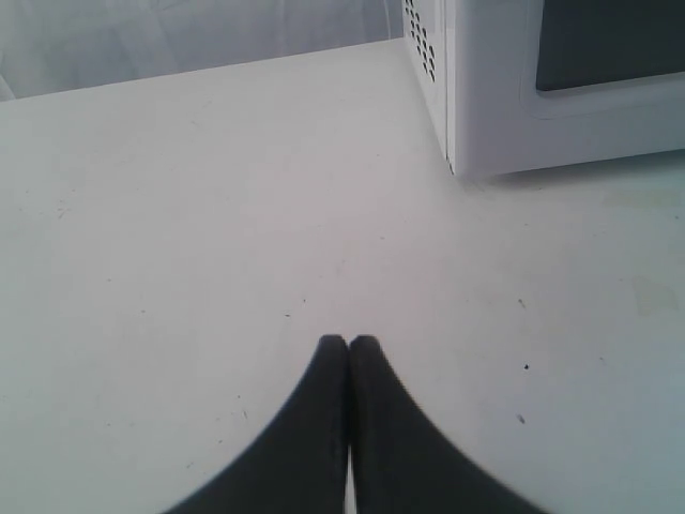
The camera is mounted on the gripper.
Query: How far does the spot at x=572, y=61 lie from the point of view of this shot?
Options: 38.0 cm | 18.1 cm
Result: 38.0 cm
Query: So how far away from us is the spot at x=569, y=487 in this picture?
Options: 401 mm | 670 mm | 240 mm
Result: 240 mm
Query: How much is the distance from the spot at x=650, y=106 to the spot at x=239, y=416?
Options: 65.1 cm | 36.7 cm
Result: 36.7 cm
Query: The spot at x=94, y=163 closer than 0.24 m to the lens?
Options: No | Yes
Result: No
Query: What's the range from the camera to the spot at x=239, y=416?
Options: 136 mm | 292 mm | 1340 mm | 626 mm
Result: 292 mm
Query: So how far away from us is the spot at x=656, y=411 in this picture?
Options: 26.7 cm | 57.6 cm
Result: 26.7 cm
